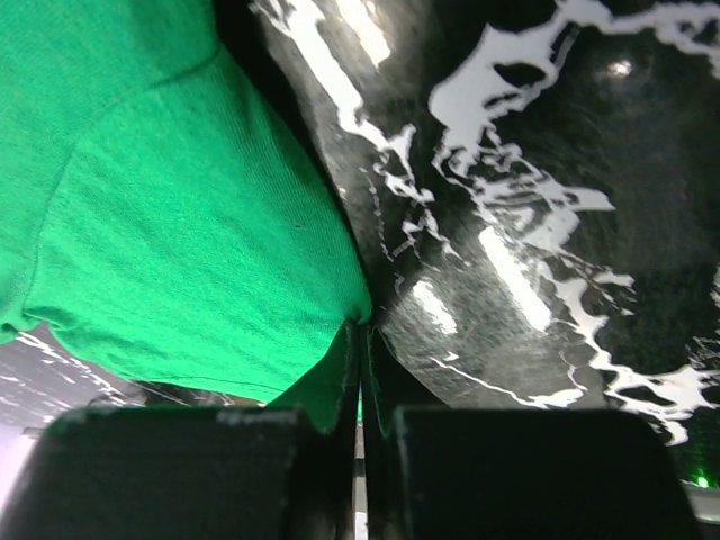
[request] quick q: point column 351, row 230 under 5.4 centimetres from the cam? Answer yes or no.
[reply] No
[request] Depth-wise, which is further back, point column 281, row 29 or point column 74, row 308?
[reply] point column 74, row 308
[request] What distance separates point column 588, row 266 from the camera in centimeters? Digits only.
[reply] 10.2
